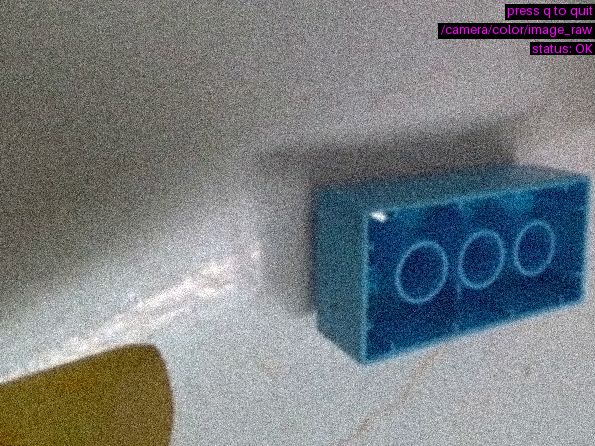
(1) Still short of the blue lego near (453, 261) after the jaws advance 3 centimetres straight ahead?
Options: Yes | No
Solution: Yes
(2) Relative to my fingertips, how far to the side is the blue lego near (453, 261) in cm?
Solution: right 1.0 centimetres
